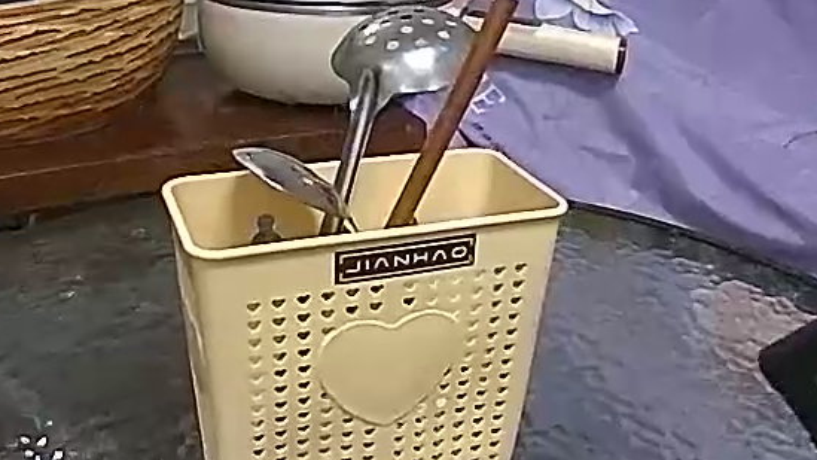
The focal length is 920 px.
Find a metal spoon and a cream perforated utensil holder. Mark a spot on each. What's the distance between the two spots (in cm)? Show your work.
Metal spoon: at (268, 165), depth ≈ 32.7 cm
Cream perforated utensil holder: at (375, 353), depth ≈ 33.8 cm
Offset in the image plane ≈ 7.9 cm
Depth offset = 33.8 - 32.7 = 1.1 cm
Distance = √(offset in the image plane² + depth offset²) = √(7.9² + 1.1²) = 8.0 cm
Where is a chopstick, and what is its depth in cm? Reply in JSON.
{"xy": [499, 11], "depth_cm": 30.4}
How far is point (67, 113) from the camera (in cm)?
81.4
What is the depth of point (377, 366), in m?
0.342
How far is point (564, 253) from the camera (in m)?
0.680
